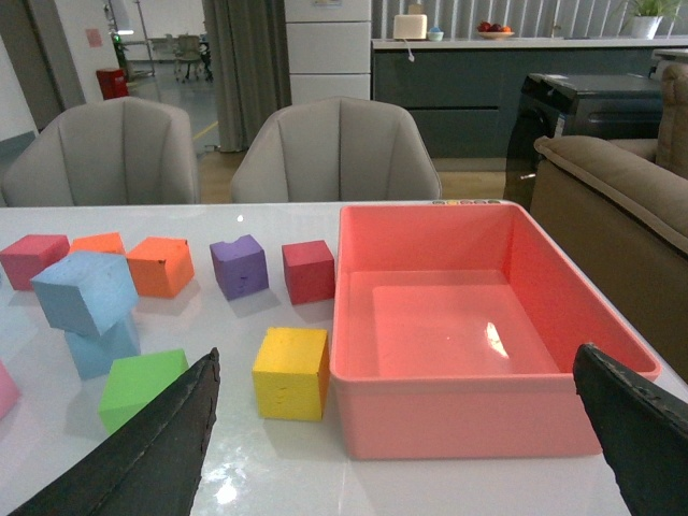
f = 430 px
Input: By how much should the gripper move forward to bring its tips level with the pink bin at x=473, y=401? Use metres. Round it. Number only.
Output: 0.15
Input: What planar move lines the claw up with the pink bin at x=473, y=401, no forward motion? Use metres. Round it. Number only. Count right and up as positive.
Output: +0.09, -0.18
